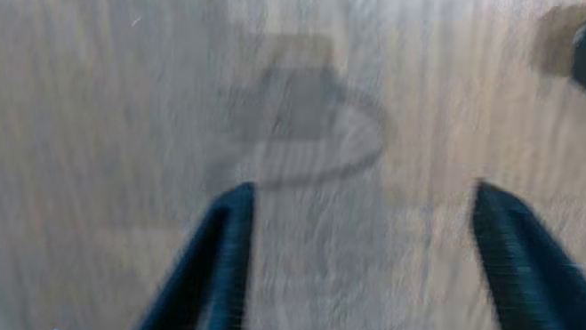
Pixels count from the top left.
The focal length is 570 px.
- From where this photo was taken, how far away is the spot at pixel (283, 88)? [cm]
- 32.8 cm.
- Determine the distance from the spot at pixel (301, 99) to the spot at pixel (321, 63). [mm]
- 23 mm.
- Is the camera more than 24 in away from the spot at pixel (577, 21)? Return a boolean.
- False
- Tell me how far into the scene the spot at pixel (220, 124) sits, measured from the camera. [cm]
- 33.7 cm.
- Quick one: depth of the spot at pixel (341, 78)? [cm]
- 32.5 cm.
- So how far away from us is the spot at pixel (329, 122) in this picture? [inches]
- 13.2 in.
